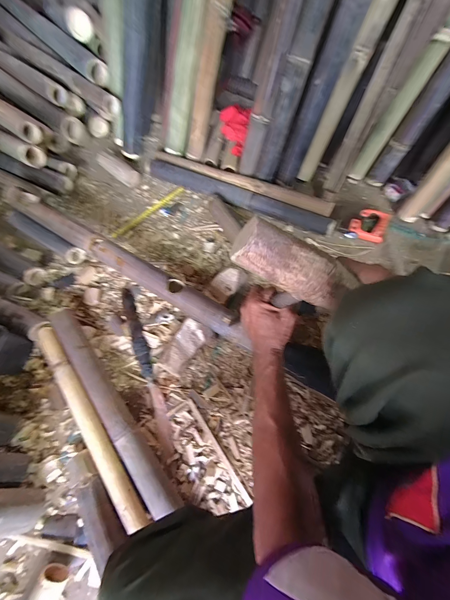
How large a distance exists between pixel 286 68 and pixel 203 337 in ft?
2.346

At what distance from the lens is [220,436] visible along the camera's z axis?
1.860 ft

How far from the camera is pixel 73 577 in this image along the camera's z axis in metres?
0.475

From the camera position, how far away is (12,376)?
1.997 ft

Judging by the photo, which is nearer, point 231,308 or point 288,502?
point 288,502

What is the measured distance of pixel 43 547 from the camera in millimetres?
478

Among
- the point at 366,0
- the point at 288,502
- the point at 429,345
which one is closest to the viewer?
the point at 429,345

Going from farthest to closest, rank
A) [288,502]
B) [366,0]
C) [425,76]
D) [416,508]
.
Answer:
[425,76] → [366,0] → [288,502] → [416,508]

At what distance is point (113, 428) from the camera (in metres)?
0.526

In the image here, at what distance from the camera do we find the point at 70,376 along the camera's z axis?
574 mm

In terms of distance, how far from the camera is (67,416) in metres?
0.588

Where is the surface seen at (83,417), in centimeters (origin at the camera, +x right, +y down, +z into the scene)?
(-31.4, 26.0, 54.2)

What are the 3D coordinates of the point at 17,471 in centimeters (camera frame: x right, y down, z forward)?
(-43.2, 35.6, 51.0)

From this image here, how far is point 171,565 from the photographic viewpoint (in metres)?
0.301

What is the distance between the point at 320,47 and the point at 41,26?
1.044 m

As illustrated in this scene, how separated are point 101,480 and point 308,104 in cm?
106.5

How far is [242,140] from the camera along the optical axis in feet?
2.844

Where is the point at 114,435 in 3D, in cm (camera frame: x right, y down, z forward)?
(-23.6, 28.9, 52.1)

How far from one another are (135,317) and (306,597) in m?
0.604

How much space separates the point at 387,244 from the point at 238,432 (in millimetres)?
704

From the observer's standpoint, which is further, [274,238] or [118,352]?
[118,352]

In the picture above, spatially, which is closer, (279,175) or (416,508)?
(416,508)

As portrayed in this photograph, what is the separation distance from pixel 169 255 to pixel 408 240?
755mm
